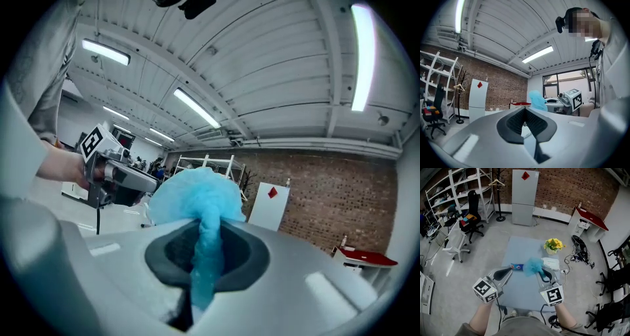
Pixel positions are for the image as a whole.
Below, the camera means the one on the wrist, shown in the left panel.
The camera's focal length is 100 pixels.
How much distance separates the camera from the point at x=296, y=131?
A) 1.3 meters
B) 1.8 meters
C) 0.9 meters
Answer: B) 1.8 meters
Can you tell how far the point at x=242, y=152 is from the camera?
A) 3.0 meters
B) 5.1 meters
Answer: A) 3.0 meters
Depth comparison between the point at x=158, y=118 and the point at x=215, y=102: which is farther?
A) the point at x=158, y=118
B) the point at x=215, y=102
Answer: A) the point at x=158, y=118
Could you tell me how far apart the point at x=242, y=152 and the point at x=158, y=118 really are?
A) 2.4 meters
B) 1.7 meters
C) 4.8 meters
D) 3.4 meters
Answer: D) 3.4 meters
Based on this photo, what's the distance between the point at x=256, y=180 and the point at x=215, y=102?
A) 2.1 meters
B) 1.2 meters
C) 3.5 meters
D) 0.7 meters
Answer: A) 2.1 meters
I need the actual distance from the point at x=244, y=113 to the point at x=255, y=186, not the on-screen one.
A) 1.0 meters
B) 3.3 meters
C) 6.2 meters
D) 1.8 meters
Answer: D) 1.8 meters
